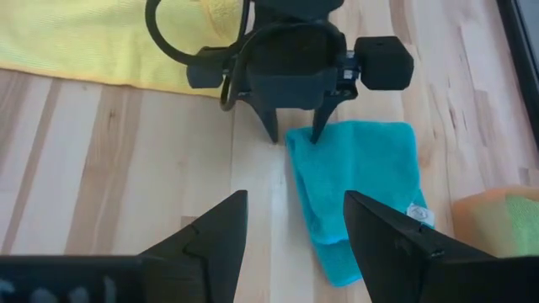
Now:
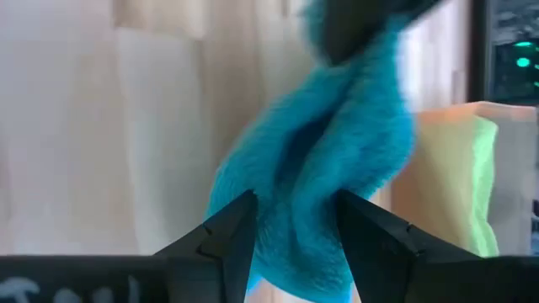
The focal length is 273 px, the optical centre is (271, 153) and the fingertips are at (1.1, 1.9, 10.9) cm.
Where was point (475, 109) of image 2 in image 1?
[524, 192]
